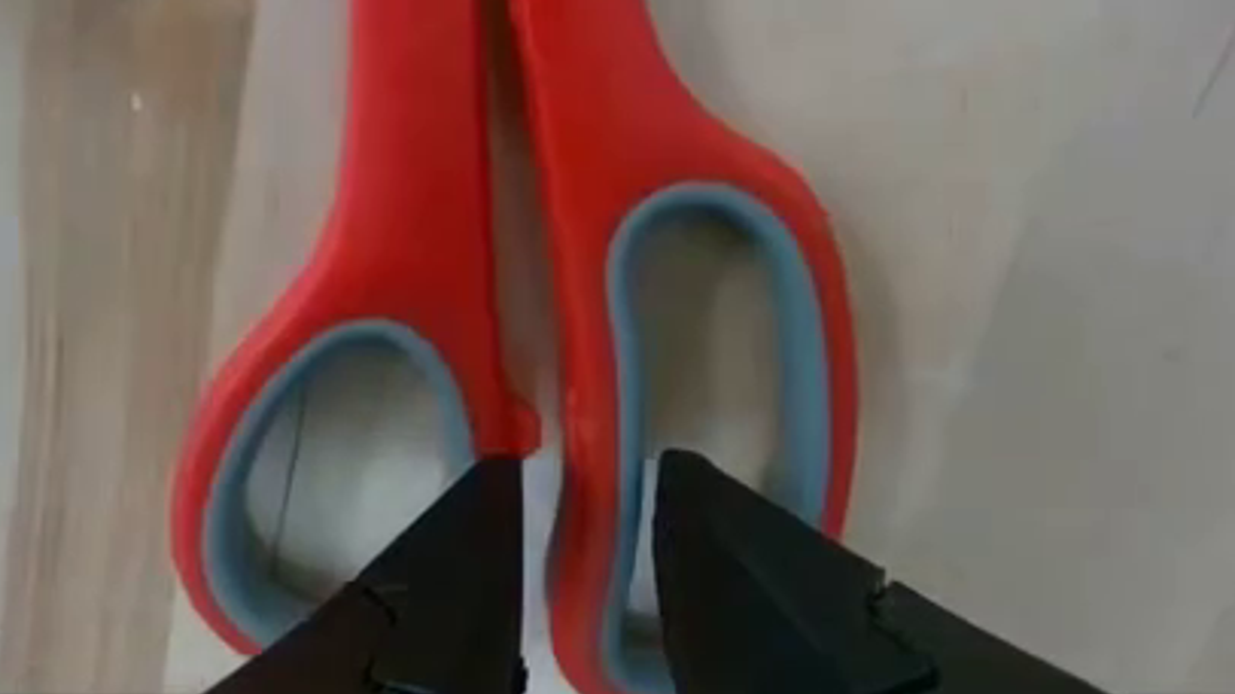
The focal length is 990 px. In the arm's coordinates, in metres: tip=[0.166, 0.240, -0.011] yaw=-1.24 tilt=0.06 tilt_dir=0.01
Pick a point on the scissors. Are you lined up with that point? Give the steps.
Scissors: pixel (643, 162)
Where the gripper would land: (602, 506)
Offset right in the picture ≈ 0.003 m
Offset up in the picture ≈ 0.039 m
Picture right, in the arm's axes = (cos(yaw), sin(yaw)) = (cos(-1.24), sin(-1.24)) = (0.325, -0.946)
Picture up, in the arm's axes = (-sin(yaw), cos(yaw)) = (0.946, 0.325)
Move = offset right · picture right + offset up · picture up = 0.003 · (0.325, -0.946) + 0.039 · (0.946, 0.325) = (0.038, 0.010) m
New position = tip + move = (0.166, 0.240) + (0.038, 0.010) = (0.204, 0.250) m
Length of the move = √(0.038² + 0.010²) = 0.039 m
Lined up (within 0.02 m)? 0.039 ≥ 0.02, so no
